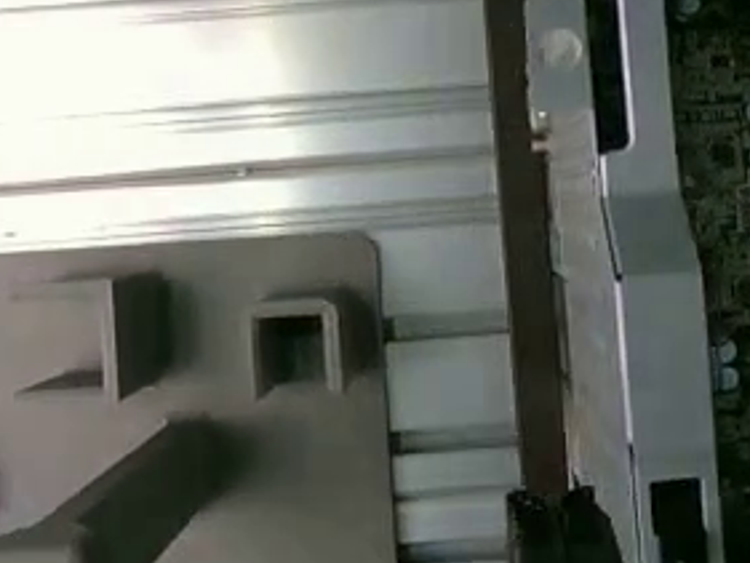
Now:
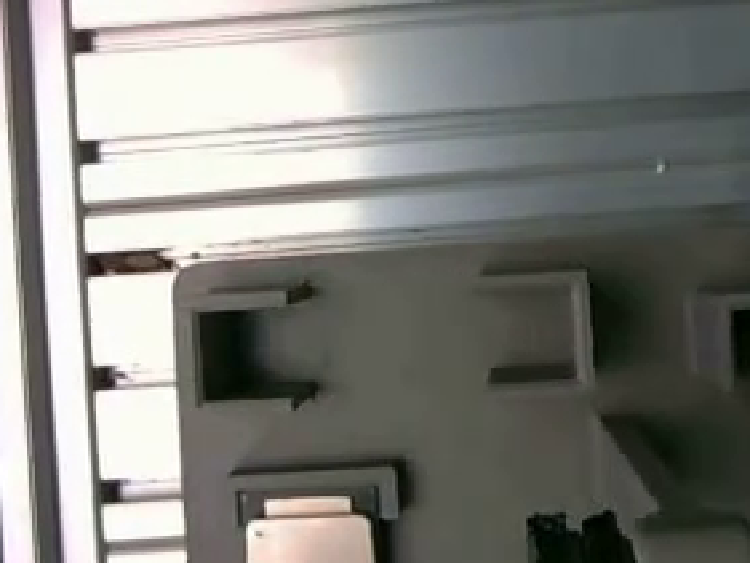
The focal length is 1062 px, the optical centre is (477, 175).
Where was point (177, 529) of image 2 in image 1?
out of view
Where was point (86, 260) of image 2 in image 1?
out of view
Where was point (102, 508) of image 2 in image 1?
out of view
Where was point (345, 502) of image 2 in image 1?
out of view
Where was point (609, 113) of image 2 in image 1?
[195, 119]
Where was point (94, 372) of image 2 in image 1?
out of view
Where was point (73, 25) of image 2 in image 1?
out of view
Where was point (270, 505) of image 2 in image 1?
out of view
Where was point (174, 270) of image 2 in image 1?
out of view
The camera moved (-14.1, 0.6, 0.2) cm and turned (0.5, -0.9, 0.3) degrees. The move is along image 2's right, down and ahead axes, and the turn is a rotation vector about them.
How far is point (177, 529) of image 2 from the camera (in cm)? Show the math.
In image 1: out of view, so can't triangulate
Estimated depth ≈ 36.9 cm
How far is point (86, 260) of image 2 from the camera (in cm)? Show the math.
In image 1: out of view, so can't triangulate
Estimated depth ≈ 37.5 cm
